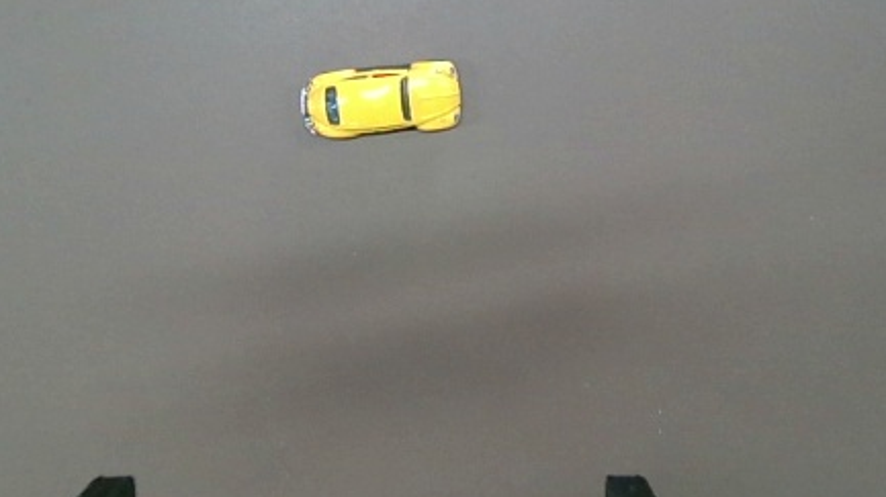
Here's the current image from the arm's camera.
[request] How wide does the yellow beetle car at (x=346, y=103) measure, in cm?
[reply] Roughly 4.5 centimeters.
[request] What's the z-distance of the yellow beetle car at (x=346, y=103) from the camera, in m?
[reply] The camera is 0.534 meters from the yellow beetle car at (x=346, y=103).
